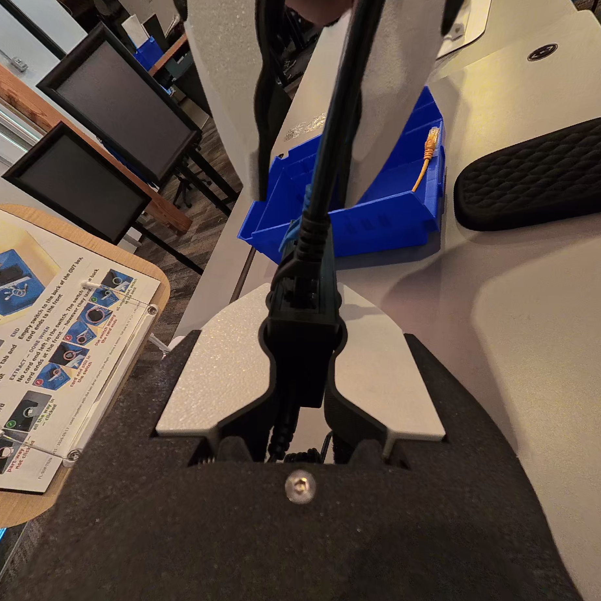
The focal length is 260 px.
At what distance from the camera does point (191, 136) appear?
It's 863 mm away.
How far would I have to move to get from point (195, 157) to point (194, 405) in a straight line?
That's roughly 2764 mm.
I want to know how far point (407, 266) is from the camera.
About 353 mm.
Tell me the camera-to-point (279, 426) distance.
Depth: 102 mm.
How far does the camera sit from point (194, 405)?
Somewhere near 68 mm.
